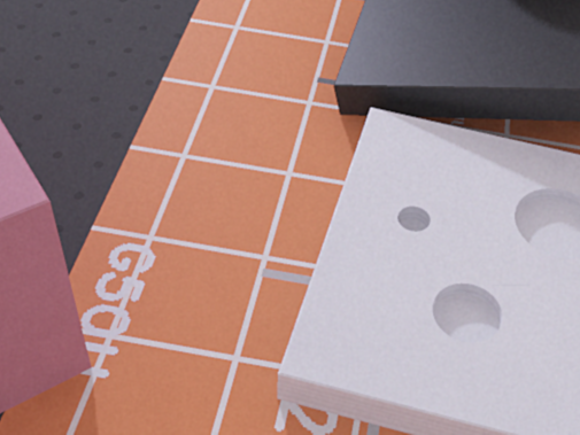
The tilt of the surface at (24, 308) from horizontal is 90 deg.
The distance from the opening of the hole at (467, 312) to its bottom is 5 mm.
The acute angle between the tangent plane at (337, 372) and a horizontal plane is 0 deg.
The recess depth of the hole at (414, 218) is 6 mm.
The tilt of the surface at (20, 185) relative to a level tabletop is 0 deg.
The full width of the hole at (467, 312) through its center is 20 mm.
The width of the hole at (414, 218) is 10 mm.
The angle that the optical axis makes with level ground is 50 deg.
